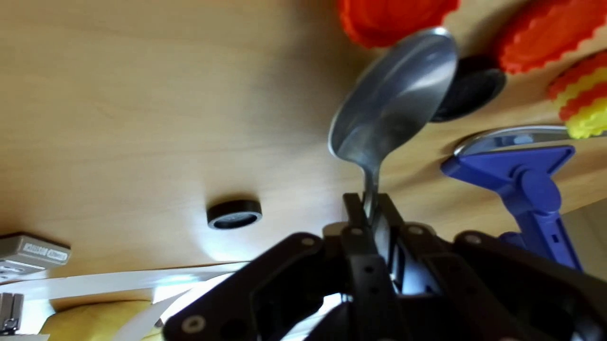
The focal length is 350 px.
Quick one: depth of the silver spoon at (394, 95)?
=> ~11 centimetres
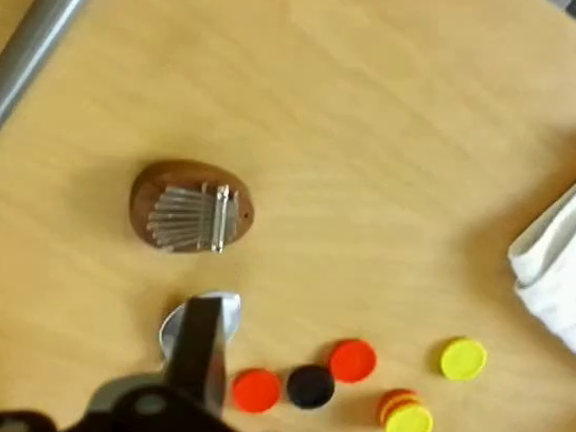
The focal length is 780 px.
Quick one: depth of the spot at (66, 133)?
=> ~42 centimetres
